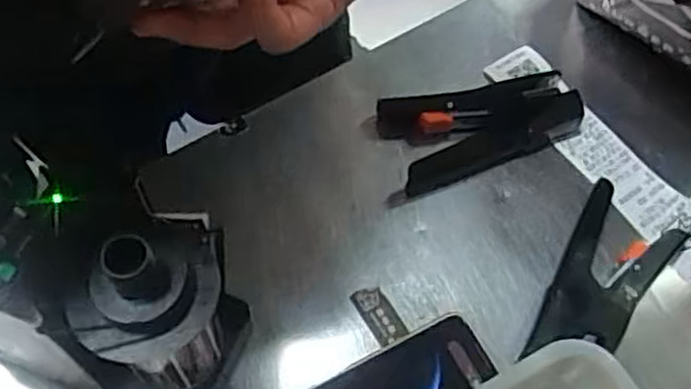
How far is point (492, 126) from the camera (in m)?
0.633
